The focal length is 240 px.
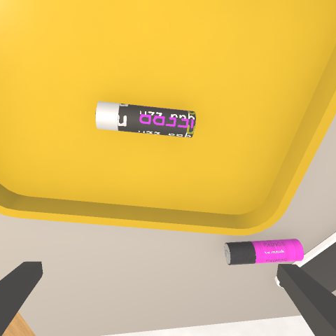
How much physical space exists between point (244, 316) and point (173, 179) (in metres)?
0.23

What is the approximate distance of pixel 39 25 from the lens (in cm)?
13.9

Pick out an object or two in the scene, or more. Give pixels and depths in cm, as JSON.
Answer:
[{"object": "tray", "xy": [151, 55], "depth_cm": 15.1}, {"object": "battery", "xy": [145, 119], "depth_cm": 15.3}]

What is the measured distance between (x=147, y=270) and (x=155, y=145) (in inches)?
5.90

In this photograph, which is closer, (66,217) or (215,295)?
(66,217)

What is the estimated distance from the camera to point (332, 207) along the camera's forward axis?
0.752ft

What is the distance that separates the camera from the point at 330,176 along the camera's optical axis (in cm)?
21.1

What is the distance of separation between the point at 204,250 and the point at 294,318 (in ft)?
0.89

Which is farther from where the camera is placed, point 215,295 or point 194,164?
point 215,295

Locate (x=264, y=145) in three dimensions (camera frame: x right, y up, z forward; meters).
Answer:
(0.076, 0.017, 0.189)

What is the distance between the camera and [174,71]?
0.514ft

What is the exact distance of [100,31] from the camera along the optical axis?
0.14 metres

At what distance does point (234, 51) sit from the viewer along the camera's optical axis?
154 millimetres

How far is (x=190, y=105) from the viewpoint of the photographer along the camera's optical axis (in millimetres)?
169

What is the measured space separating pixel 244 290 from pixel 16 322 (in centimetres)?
236.9

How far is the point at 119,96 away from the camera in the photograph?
16.2 centimetres

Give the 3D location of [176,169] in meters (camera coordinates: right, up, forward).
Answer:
(0.006, -0.001, 0.194)
